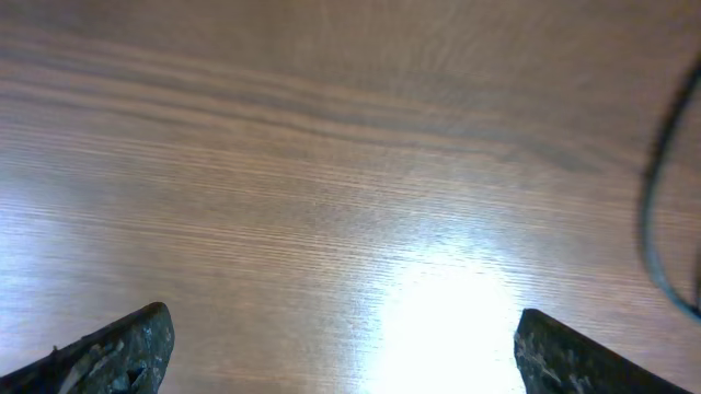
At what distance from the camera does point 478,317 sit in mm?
249

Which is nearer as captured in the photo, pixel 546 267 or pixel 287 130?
pixel 287 130

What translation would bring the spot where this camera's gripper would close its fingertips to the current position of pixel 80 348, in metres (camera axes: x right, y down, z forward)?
(-0.050, -0.006, -0.028)

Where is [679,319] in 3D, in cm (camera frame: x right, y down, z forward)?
(24.4, 9.0, 25.9)

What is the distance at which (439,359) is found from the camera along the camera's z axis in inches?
10.13

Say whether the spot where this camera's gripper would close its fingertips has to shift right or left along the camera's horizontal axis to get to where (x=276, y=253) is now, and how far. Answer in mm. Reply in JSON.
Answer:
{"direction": "left", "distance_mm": 45}

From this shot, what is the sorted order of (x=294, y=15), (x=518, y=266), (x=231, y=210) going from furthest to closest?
(x=518, y=266)
(x=231, y=210)
(x=294, y=15)

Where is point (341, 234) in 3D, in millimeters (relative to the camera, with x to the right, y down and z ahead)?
(-4, 24, 225)

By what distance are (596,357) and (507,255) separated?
178 mm

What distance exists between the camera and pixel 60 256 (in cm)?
21.8

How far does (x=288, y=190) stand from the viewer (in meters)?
0.21

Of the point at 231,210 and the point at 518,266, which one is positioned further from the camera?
the point at 518,266

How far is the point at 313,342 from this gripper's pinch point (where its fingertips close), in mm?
168

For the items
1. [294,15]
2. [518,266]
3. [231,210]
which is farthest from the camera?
[518,266]

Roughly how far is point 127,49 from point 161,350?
0.17m

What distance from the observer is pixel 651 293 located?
0.825ft

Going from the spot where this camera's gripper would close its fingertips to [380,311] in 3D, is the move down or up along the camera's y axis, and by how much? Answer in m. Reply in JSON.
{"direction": "down", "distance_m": 0.044}

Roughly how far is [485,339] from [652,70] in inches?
7.87

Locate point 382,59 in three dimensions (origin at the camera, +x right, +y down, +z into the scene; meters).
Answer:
(0.019, -0.076, 0.196)

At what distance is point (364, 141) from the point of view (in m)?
0.21

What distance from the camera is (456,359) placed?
0.26 m

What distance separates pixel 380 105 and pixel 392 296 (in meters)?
0.12

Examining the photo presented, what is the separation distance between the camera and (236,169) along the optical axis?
20.9 cm

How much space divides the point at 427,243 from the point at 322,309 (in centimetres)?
8.3

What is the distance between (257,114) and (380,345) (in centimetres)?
17.6

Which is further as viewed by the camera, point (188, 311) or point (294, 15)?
point (188, 311)

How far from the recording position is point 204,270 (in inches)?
8.92
